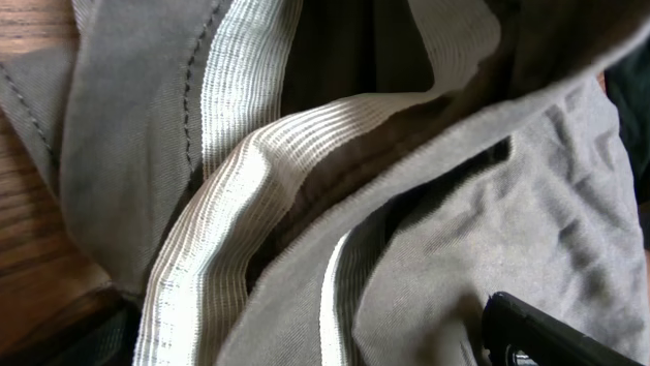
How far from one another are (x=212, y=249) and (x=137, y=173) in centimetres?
3.0

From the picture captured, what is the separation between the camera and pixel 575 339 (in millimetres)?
65

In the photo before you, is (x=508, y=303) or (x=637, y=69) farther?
(x=637, y=69)

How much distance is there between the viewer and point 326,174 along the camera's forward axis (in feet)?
0.297

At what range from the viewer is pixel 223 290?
0.279 ft

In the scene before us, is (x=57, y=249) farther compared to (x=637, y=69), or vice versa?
(x=637, y=69)

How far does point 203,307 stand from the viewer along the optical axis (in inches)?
3.23

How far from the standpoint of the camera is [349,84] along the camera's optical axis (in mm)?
116

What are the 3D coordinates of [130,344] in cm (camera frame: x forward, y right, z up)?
(7.9, -4.6, -3.9)

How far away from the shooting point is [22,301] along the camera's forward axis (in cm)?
8.2

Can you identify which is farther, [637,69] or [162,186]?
[637,69]

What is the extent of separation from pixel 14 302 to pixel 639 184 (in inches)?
19.56

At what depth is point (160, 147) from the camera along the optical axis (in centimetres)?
9.2

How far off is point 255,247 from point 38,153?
0.059 meters

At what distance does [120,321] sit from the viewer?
75mm

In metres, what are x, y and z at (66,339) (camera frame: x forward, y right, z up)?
(0.062, -0.048, -0.029)

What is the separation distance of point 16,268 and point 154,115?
0.050 m
